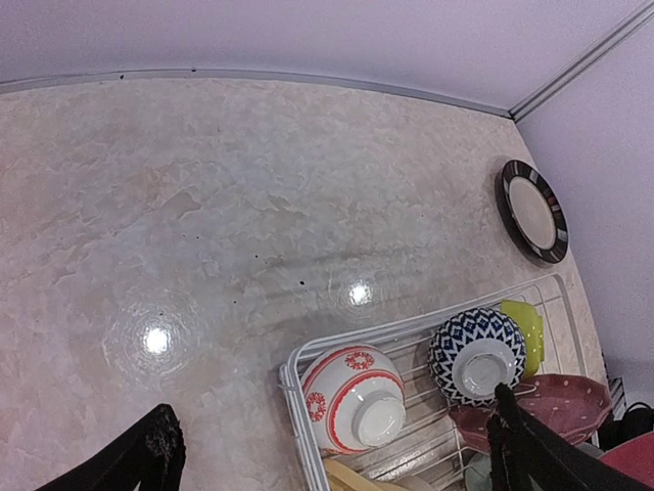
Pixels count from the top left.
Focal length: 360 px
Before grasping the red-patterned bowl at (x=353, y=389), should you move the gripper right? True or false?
true
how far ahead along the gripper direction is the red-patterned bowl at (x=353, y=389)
13.8 cm
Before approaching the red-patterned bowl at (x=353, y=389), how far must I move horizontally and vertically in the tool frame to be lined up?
right by 2.0 cm / down by 14.1 cm
